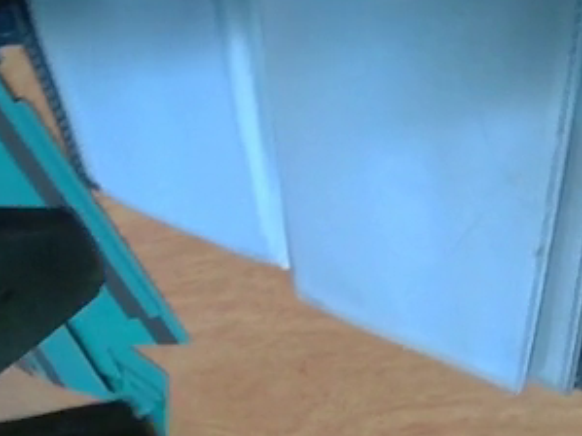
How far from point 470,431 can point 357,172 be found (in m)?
0.079

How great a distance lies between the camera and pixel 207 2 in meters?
0.149

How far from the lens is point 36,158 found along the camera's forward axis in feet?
0.761

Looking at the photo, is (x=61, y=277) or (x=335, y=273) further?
(x=335, y=273)

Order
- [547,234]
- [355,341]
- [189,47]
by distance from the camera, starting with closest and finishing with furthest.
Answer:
[547,234] → [189,47] → [355,341]

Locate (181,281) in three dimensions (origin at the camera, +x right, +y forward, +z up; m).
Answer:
(-0.030, 0.224, -0.018)

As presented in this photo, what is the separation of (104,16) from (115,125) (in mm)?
29

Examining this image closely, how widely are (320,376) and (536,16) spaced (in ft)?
0.426

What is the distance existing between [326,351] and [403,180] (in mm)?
77

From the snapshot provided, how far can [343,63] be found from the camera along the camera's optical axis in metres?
0.129

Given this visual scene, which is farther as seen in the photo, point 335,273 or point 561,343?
point 335,273

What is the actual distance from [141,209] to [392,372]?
0.260 feet

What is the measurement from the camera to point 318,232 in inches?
6.27

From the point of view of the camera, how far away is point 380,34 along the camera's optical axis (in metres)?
0.121

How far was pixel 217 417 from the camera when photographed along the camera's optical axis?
10.39 inches

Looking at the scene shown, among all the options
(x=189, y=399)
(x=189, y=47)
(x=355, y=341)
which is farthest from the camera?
(x=189, y=399)

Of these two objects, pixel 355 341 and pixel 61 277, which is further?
pixel 355 341

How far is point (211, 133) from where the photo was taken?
170 millimetres

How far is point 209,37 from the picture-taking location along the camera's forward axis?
0.506ft

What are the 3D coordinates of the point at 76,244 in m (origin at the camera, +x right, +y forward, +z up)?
(-0.034, 0.130, -0.004)

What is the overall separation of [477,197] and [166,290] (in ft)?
0.421

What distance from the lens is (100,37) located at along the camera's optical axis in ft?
0.583

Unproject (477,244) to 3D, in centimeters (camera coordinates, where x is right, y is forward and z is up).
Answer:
(3.3, 13.2, -0.5)
